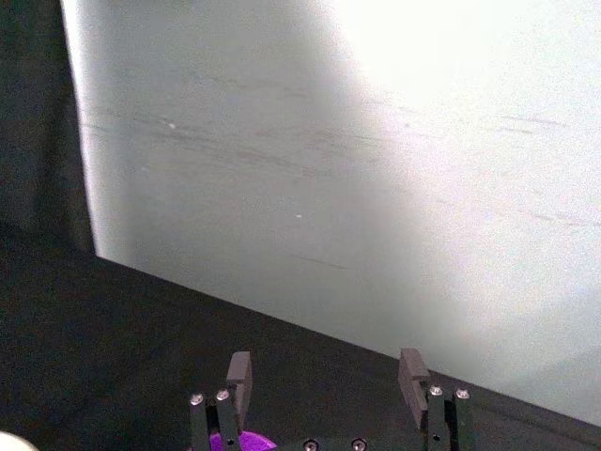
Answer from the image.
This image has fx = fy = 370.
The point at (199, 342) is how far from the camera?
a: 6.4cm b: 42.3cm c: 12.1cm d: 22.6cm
b
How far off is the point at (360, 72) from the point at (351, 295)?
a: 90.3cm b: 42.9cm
b
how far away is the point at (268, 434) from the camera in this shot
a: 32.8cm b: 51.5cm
a
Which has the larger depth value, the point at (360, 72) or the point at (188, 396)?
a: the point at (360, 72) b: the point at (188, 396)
a
